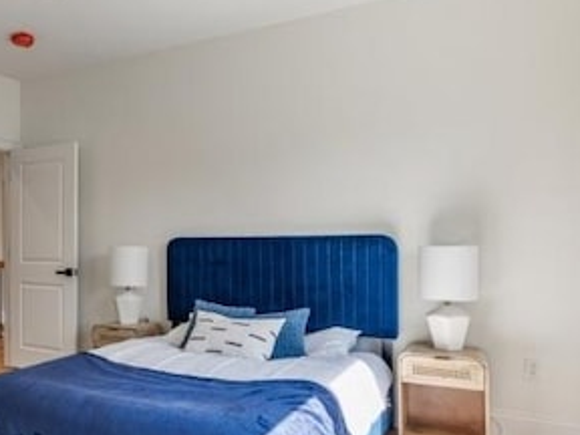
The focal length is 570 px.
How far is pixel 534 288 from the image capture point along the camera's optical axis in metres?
3.64

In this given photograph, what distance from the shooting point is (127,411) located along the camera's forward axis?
2063mm

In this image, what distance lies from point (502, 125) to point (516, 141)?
0.40ft

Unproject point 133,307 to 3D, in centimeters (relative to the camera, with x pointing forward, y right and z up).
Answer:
(429, -124, -71)

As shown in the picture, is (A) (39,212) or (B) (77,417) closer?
(B) (77,417)

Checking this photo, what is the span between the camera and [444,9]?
3880 millimetres

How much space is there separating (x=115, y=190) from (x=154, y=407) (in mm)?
2887

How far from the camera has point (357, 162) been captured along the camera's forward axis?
3.99 m

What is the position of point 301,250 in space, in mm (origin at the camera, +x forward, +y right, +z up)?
(3929, 42, -230)

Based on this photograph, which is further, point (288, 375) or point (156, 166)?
point (156, 166)

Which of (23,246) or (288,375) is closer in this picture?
(288,375)

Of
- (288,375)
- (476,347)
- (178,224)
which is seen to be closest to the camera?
(288,375)

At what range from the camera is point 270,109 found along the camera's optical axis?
166 inches

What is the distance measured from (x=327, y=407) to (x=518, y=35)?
2.49 metres

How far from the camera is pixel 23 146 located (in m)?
5.02

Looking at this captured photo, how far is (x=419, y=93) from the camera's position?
389cm

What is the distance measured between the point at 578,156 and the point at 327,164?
1.37 m

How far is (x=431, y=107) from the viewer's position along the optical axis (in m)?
3.86

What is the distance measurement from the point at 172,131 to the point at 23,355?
99.8 inches

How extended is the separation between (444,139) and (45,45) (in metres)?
2.96

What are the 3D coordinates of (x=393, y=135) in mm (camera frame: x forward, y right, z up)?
(3917, 605, 506)

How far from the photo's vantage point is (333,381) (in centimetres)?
278

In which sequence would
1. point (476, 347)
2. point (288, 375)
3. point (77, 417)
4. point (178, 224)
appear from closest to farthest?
point (77, 417) → point (288, 375) → point (476, 347) → point (178, 224)
